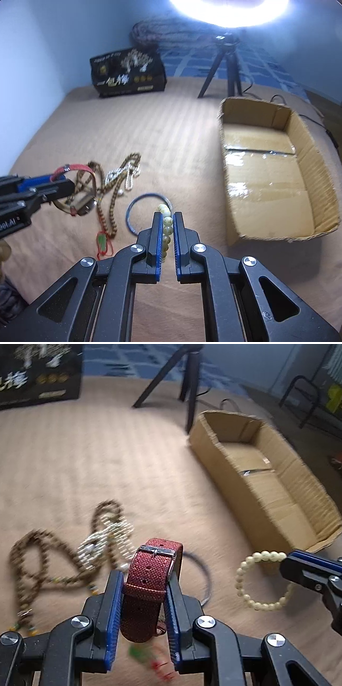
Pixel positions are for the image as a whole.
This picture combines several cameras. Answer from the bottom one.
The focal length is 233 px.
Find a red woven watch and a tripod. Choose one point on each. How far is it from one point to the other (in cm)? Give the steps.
Red woven watch: at (149, 582), depth ~ 10.4 cm
Tripod: at (194, 370), depth ~ 33.5 cm
Gap across the image ~ 29.8 cm
Depth gap = 33.5 - 10.4 = 23.1 cm
Total distance = sqrt(gap across the image**2 + depth gap**2) = sqrt(29.8**2 + 23.1**2) = 37.7 cm
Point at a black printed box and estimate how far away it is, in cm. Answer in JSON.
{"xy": [19, 370], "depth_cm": 30.6}
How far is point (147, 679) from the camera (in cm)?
17.7
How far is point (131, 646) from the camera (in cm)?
19.2
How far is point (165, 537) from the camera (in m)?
0.265
